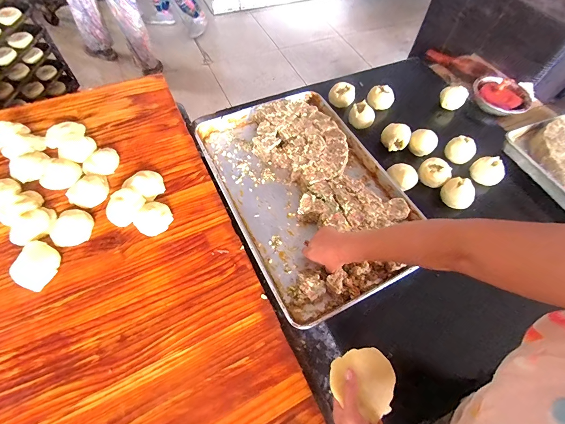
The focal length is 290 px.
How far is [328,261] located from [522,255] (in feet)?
0.984

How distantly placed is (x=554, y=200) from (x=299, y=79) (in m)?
1.831

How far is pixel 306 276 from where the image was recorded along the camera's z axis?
1.954 feet

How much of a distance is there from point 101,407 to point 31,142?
0.638 meters

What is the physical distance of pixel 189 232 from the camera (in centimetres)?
64.0

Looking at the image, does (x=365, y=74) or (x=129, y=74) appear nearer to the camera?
(x=365, y=74)

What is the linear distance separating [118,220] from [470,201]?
85.7 centimetres

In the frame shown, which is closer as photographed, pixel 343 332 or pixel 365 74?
pixel 343 332

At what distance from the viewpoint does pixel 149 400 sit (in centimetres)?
48.3

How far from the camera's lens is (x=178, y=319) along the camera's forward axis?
0.552 meters

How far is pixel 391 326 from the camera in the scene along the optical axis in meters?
0.669

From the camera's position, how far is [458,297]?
2.005 ft

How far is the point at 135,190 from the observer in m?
0.657

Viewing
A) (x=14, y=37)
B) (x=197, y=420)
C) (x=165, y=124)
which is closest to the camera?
(x=197, y=420)

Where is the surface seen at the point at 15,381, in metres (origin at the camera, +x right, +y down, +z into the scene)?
(-0.452, 0.286, 0.487)

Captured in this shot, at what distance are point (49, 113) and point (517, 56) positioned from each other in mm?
1754

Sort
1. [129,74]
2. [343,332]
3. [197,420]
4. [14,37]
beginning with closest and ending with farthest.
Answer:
[197,420] → [343,332] → [14,37] → [129,74]

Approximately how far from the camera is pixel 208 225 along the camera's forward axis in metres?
0.651

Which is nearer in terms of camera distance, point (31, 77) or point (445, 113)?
point (445, 113)

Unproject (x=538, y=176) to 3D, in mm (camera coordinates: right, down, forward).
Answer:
(724, -100, 814)

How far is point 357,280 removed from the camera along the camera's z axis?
0.621 meters

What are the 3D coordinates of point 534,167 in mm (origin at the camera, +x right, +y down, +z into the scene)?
(713, -126, 816)

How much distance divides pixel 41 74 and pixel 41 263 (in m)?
1.501
